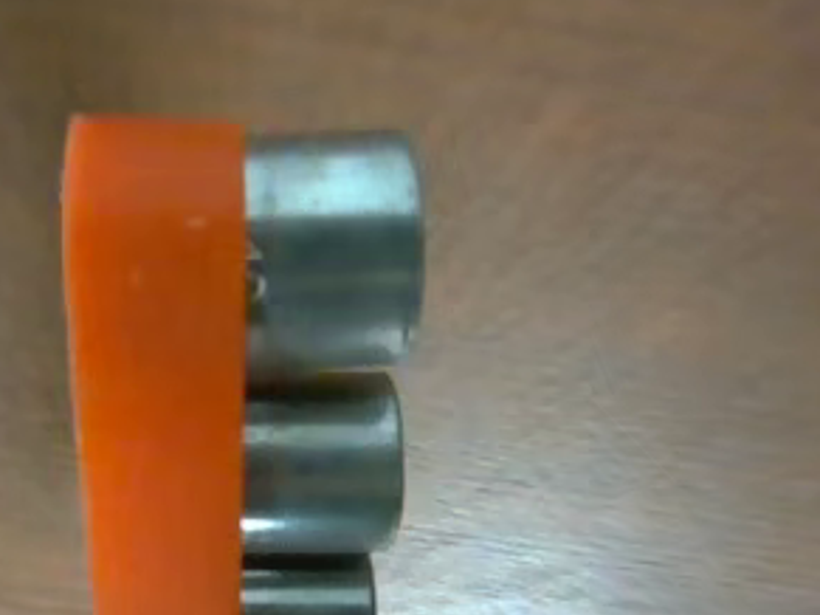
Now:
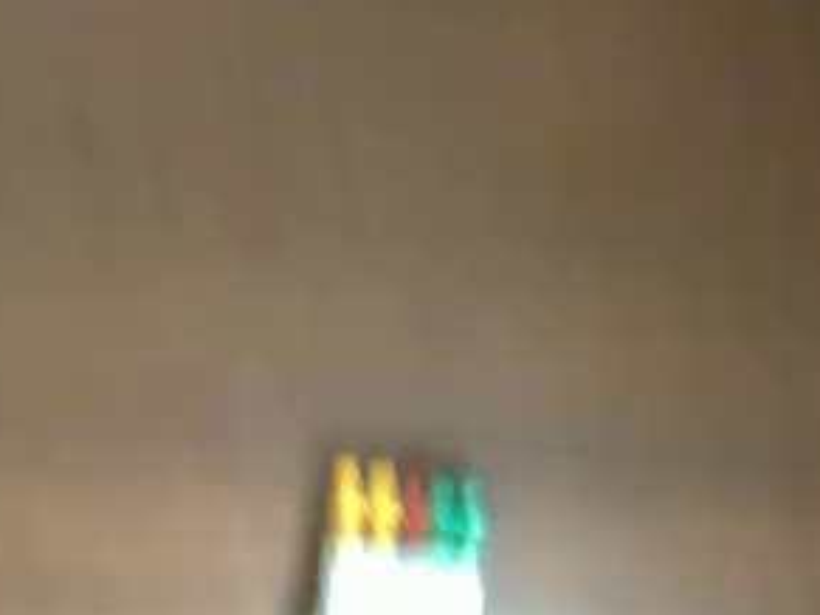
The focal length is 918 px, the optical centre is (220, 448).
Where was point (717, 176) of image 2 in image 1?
out of view
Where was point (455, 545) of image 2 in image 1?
out of view
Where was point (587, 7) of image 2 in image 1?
out of view
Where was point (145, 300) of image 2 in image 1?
[47, 581]
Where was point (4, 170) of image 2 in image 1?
out of view
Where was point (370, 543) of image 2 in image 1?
out of view
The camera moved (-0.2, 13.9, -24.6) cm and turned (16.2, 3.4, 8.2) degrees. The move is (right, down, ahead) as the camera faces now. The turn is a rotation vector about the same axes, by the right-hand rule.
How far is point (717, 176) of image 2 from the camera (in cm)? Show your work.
Match in image 1: out of view, so can't triangulate
Depth: about 41.2 cm
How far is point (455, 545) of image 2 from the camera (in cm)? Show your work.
Match in image 1: out of view, so can't triangulate
Depth: about 39.1 cm
